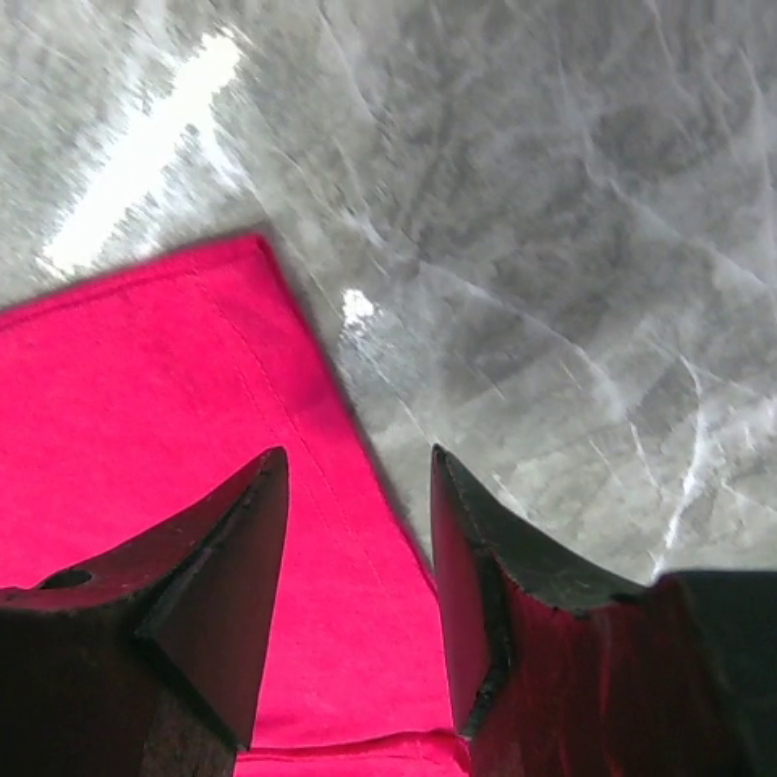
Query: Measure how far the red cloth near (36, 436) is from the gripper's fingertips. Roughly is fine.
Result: About 4 inches
